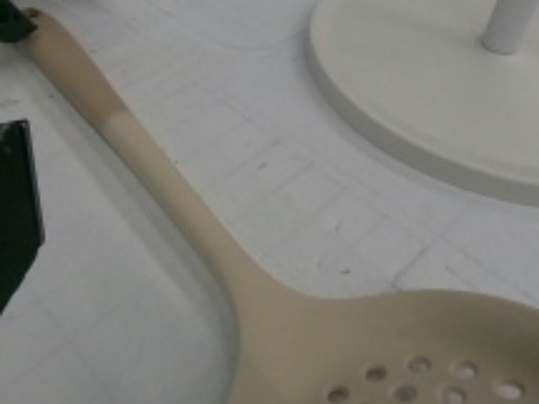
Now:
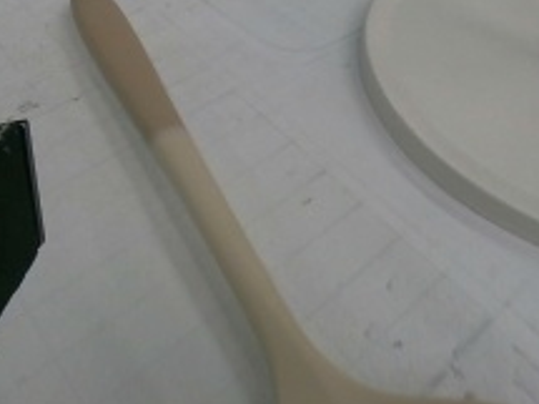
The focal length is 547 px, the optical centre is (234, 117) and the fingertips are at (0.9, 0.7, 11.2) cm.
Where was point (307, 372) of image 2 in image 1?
[264, 293]
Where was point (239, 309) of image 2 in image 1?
[201, 256]
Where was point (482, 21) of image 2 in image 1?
[412, 17]
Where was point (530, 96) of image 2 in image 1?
[457, 73]
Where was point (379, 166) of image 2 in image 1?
[327, 136]
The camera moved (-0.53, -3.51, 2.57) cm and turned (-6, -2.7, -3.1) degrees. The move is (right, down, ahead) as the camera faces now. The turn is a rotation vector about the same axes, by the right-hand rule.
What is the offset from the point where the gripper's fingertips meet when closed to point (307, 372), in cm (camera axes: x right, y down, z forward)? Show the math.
Match in image 1: (264, 293)
Lens distortion: small
Without the rotation = (264, 293) rotated by (6, 2.7, 3.1) degrees = (281, 234)
Parallax in y = 234 - 372 = -138 px
Pixels from centre = 234 - 117 = 117 px
Depth = (focal length × move down - pixels from centre × move ahead) / parallax = (547 × (-3.51) - 117 × 2.57) / (-138) = (-1919.97 - 300.69) / (-138) = -2220.66 / (-138) = 16.1 cm
Right of the camera = (x - centre x) × depth / focal length = (307 - 234) × 16.1 / 547 = 2.1 cm
Down from the camera = (y - centre y) × depth / focal length = (372 - 117) × 16.1 / 547 = 7.5 cm
From the fingertips = (right, down, depth) - fingertips = (2.1, 7.5, 16.1) - (0.9, 0.7, 11.2) = (1.2, 6.8, 4.9) cm
Is that point where the fingertips would close? no
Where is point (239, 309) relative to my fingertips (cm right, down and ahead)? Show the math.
Match in image 1: (201, 256)
Lens distortion: small
Without the rotation = (201, 256) rotated by (6, 2.7, 3.1) degrees = (221, 195)
Parallax in y = 195 - 309 = -114 px
Pixels from centre = 195 - 117 = 78 px
Depth = (focal length × move down - pixels from centre × move ahead) / parallax = (547 × (-3.51) - 78 × 2.57) / (-114) = (-1919.97 - 200.46) / (-114) = -2120.43 / (-114) = 18.6 cm
Right of the camera = (x - centre x) × depth / focal length = (239 - 234) × 18.6 / 547 = 0.2 cm
Down from the camera = (y - centre y) × depth / focal length = (309 - 117) × 18.6 / 547 = 6.5 cm
From the fingertips = (right, down, depth) - fingertips = (0.2, 6.5, 18.6) - (0.9, 0.7, 11.2) = (-0.7, 5.8, 7.4) cm
Is that point where the fingertips would close? no
